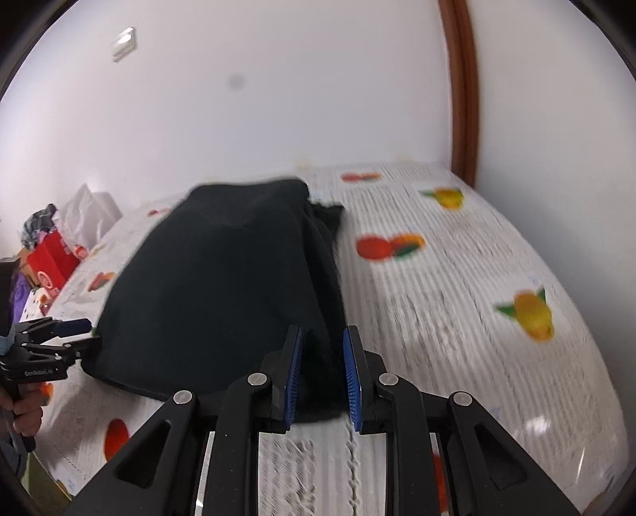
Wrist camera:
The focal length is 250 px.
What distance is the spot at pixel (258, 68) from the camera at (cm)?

38.8 centimetres

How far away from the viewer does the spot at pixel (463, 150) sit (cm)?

46.6 centimetres

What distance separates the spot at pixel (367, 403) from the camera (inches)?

2.7 inches

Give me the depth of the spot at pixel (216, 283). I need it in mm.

164 millimetres

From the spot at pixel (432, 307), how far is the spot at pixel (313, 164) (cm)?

45.9 centimetres

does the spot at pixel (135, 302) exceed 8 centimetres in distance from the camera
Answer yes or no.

Yes

